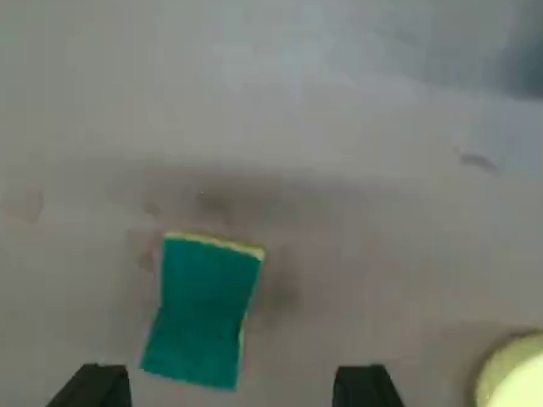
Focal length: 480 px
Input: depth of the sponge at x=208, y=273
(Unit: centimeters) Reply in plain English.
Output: The sponge at x=208, y=273 has a depth from the camera of 33.2 centimeters.
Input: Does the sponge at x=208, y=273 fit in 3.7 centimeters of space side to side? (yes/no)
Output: no
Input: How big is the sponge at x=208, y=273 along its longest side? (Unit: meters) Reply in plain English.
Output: Taking its longest dimension, the sponge at x=208, y=273 measures about 0.104 meters.
